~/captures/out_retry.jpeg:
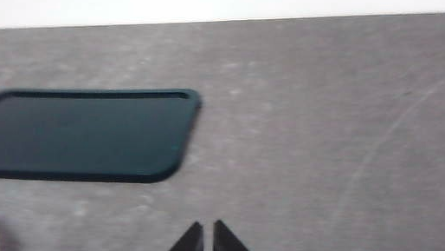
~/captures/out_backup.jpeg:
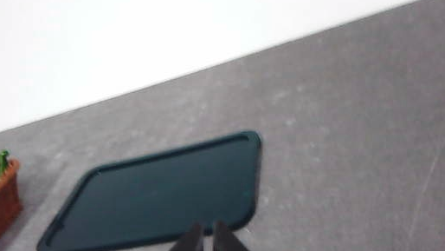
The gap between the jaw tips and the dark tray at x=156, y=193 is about 34.9cm.
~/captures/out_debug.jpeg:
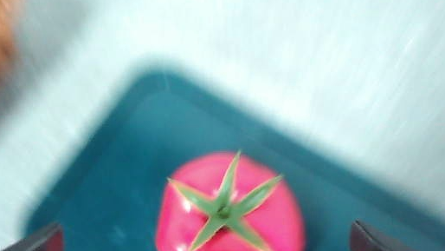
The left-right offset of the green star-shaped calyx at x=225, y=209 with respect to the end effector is 0.9cm right.
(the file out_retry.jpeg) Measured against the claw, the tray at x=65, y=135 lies left.
